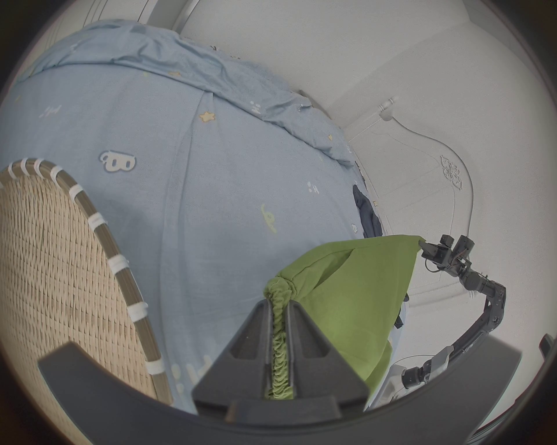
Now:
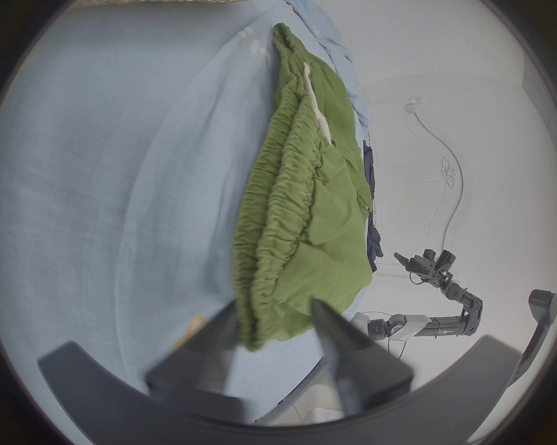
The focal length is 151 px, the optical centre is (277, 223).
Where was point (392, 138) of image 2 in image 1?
[382, 158]
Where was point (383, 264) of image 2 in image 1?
[413, 295]
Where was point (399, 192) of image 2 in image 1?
[408, 216]
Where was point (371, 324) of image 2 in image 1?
[405, 375]
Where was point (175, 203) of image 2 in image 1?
out of view
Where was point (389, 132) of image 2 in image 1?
[376, 151]
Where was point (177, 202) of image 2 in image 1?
out of view
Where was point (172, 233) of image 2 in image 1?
out of view
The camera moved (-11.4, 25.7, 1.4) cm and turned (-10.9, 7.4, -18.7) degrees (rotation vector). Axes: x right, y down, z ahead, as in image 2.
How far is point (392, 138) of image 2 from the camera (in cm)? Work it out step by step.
Match in image 1: (382, 158)
Lens distortion: too large to triangulate
Depth: about 87.9 cm
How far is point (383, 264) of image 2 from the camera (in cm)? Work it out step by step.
Match in image 1: (413, 295)
Lens distortion: too large to triangulate
Depth: about 83.4 cm
